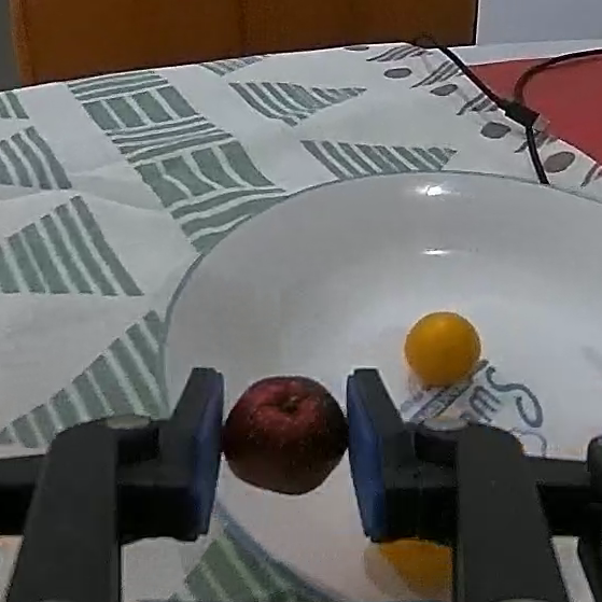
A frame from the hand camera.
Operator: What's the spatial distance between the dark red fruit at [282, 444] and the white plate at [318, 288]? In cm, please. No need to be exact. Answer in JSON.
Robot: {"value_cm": 15}
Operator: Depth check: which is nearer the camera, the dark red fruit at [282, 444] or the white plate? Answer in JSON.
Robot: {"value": "dark red fruit"}
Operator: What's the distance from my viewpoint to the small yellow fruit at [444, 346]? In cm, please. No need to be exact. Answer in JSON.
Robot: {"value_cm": 25}
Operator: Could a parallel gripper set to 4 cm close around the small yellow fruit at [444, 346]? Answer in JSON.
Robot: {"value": true}
